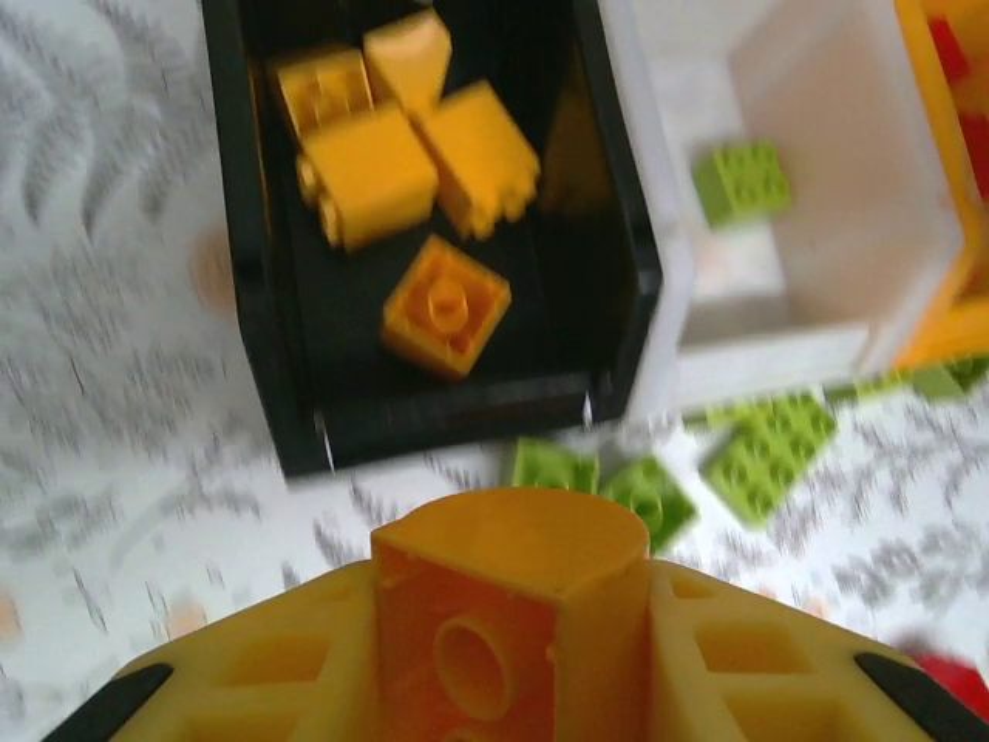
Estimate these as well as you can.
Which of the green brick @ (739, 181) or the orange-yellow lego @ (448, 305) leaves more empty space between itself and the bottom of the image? The green brick.
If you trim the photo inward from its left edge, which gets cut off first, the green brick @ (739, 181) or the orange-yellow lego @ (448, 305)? The orange-yellow lego.
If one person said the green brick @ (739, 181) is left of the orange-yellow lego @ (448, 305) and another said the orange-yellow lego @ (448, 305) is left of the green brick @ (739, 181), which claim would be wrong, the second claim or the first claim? The first claim.
